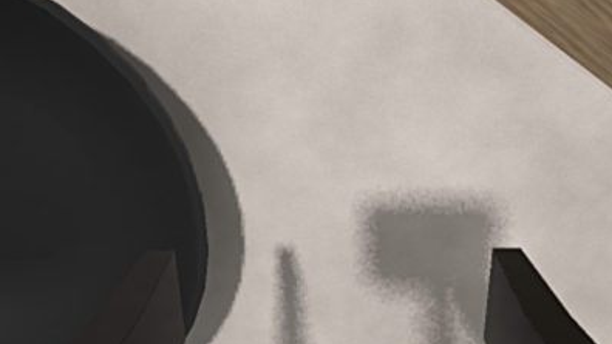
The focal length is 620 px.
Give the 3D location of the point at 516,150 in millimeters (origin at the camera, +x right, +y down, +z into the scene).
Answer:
(89, -9, 257)

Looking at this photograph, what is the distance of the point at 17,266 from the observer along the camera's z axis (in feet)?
0.94

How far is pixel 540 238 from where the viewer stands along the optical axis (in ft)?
0.89

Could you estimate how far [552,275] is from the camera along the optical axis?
27.9cm

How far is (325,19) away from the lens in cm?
24.2

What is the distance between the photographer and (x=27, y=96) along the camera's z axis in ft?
0.84

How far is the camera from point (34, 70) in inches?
9.87

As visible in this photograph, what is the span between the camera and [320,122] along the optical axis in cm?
25.8

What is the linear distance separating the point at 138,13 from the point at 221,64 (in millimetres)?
36

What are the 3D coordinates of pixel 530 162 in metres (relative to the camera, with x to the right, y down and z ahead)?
(0.095, -0.004, 0.259)

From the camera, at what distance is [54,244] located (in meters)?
0.28

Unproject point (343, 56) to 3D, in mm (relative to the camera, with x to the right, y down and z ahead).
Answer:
(15, -46, 247)

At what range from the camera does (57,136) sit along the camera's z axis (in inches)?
10.33
